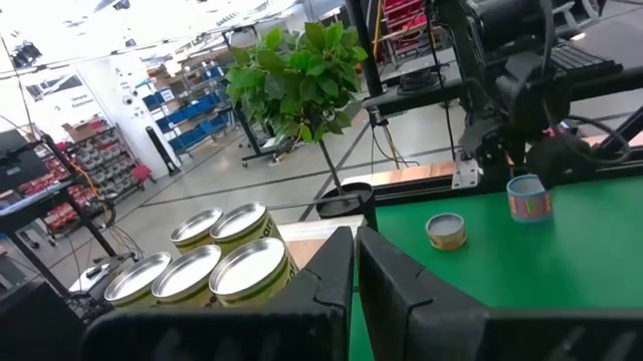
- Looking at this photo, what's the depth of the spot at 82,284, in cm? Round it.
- 277cm
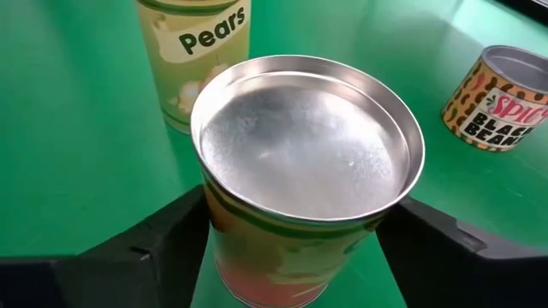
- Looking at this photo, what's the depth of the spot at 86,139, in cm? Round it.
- 21cm
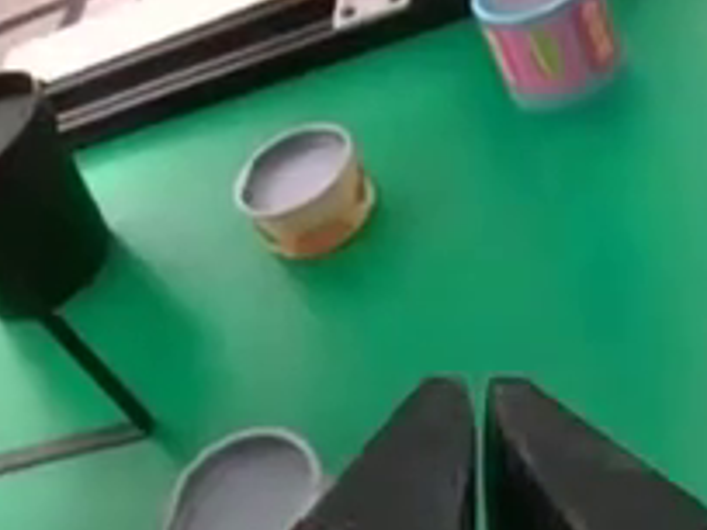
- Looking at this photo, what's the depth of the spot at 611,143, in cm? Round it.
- 51cm
